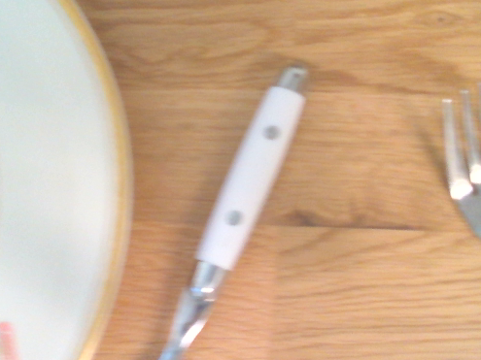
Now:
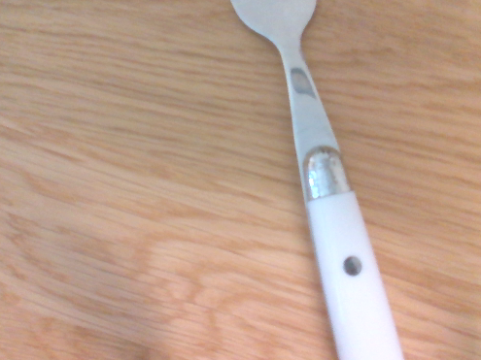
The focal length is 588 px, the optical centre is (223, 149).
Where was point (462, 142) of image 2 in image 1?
out of view
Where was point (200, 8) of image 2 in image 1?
[445, 239]
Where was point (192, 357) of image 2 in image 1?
out of view
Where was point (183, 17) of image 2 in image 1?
[433, 251]
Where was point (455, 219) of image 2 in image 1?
out of view
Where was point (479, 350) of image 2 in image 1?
out of view
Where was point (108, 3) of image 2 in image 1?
[366, 254]
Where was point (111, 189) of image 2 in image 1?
out of view
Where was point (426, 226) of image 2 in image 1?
out of view
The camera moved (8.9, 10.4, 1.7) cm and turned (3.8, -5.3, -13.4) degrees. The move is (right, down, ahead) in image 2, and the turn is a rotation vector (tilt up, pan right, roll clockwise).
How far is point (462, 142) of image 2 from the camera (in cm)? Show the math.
Same point in image 1: out of view, so can't triangulate
Estimated depth ≈ 16.5 cm
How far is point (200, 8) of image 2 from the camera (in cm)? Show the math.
Same point in image 1: (445, 239)
Lens distortion: small
With the camera's turn undone = (445, 239) rotated by (-3.8, 5.3, 13.4) degrees = (480, 342)
Disparity in y = 342 - 8 = 334 px
Pixels from centre = 342 - 149 = 193 px
Depth = (focal length × move down - pixels from centre × move ahead) / disparity = (588 × 10.4 - 193 × 1.7) / 334 = (6115.2 - 328.1) / 334 = 5787.1 / 334 = 17.3 cm
